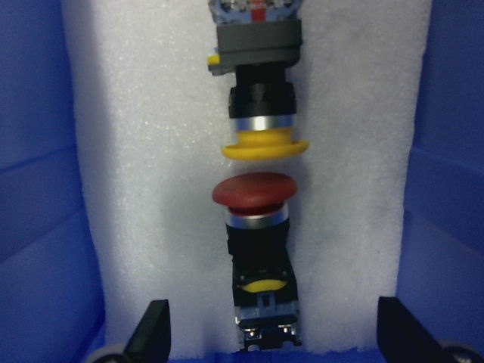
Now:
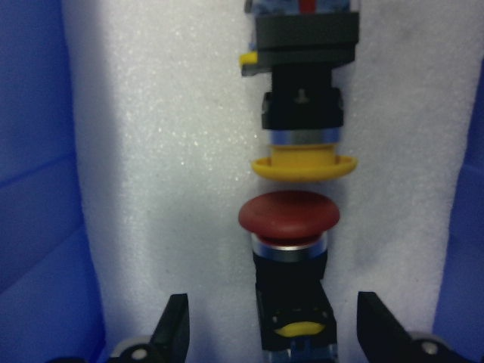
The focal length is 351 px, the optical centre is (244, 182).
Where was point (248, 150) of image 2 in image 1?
[222, 138]
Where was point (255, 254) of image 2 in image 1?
[227, 225]
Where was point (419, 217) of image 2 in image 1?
[376, 195]
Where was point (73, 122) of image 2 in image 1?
[74, 119]
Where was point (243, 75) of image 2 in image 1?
[213, 74]
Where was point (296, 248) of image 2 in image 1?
[260, 216]
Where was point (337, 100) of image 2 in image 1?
[289, 92]
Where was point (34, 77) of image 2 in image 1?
[40, 80]
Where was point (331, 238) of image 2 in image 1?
[296, 213]
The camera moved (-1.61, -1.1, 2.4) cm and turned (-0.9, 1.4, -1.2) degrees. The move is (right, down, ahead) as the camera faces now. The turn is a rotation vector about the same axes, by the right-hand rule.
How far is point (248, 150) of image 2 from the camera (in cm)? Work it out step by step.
Same point in image 1: (222, 138)
Lens distortion: small
Corrected for the turn = (222, 138) rotated by (0.9, -1.4, 1.2) degrees = (214, 132)
Shift in x = 214 - 248 = -34 px
Pixels from centre = 214 - 244 = -30 px
Depth = (focal length * move right - pixels from centre * move ahead) / shift = (351 * (-1.61) - (-30) * 2.4) / (-34) = (-565.11 - (-72)) / (-34) = -493.11 / (-34) = 14.5 cm
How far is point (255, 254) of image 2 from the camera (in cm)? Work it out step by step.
Same point in image 1: (227, 225)
Lens distortion: small
Corrected for the turn = (227, 225) rotated by (0.9, -1.4, 1.2) degrees = (218, 219)
Shift in x = 218 - 255 = -37 px
Pixels from centre = 218 - 244 = -26 px
Depth = (focal length * move right - pixels from centre * move ahead) / shift = (351 * (-1.61) - (-26) * 2.4) / (-37) = (-565.11 - (-62.4)) / (-37) = -502.71 / (-37) = 13.6 cm
